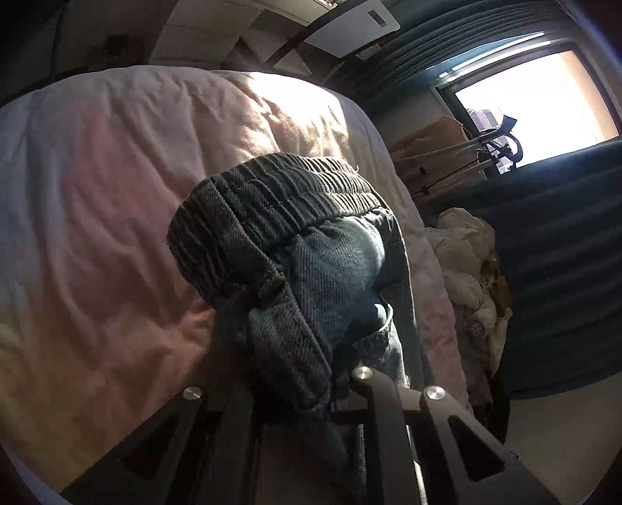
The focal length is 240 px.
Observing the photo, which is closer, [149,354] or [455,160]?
[149,354]

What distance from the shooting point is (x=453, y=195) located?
1.111 m

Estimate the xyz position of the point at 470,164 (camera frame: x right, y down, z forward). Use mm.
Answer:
(791, -492, 902)

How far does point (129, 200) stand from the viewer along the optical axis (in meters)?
0.126

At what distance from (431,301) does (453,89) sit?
1449 millimetres

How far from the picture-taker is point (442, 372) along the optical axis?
0.394m

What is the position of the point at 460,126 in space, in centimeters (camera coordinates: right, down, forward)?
(77.9, -71.0, 89.8)

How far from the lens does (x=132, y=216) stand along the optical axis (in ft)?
0.417

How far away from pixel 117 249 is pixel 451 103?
167.6 cm

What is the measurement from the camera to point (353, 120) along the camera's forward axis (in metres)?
0.353

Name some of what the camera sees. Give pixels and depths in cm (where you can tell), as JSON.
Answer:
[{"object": "bright window", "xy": [544, 104]}, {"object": "pink bed cover", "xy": [116, 217], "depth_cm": 11.8}]

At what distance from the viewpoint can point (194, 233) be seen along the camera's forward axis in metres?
0.088

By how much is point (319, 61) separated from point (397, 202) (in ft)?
4.189

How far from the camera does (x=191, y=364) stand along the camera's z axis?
0.453 feet

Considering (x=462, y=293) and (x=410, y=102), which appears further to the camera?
(x=410, y=102)

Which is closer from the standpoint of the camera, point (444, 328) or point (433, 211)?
point (444, 328)

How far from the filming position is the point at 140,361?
116mm

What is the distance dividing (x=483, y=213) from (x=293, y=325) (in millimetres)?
1398
